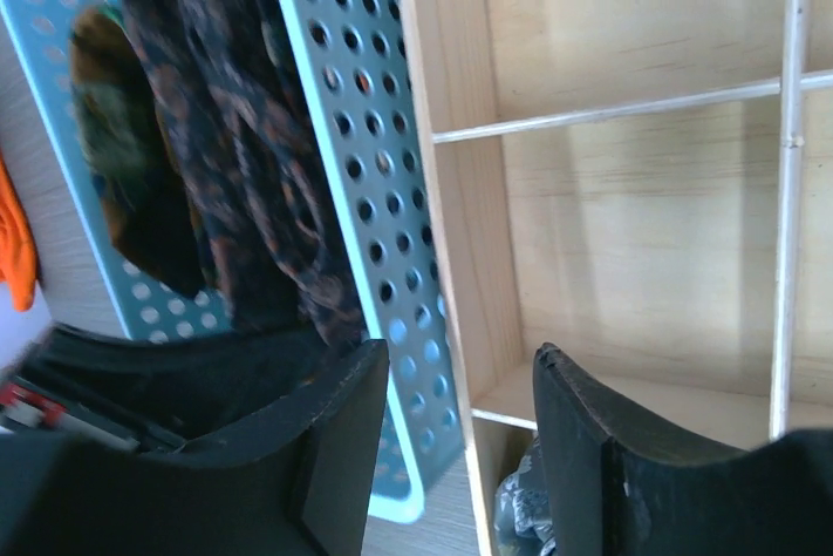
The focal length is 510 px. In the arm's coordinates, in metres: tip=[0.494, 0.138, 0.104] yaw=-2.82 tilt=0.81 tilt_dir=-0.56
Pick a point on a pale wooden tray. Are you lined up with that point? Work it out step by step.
Pale wooden tray: at (633, 235)
Spot straight below the gripper: (566, 285)
Error right in the picture ≈ 0.027 m
Error up in the picture ≈ 0.025 m
Picture right, in the arm's axes = (cos(yaw), sin(yaw)) = (cos(-2.82), sin(-2.82)) = (-0.949, -0.316)
Picture up, in the arm's axes = (-sin(yaw), cos(yaw)) = (0.316, -0.949)
Move = error right × picture right + error up × picture up = 0.027 × (-0.949, -0.316) + 0.025 × (0.316, -0.949) = (-0.018, -0.032) m
Goal = tip + move = (0.494, 0.138) + (-0.018, -0.032) = (0.476, 0.106) m
Length of the move = √((-0.018)² + (-0.032)²) = 0.037 m
Lined up (within 0.02 m)? 0.037 ≥ 0.02, so no
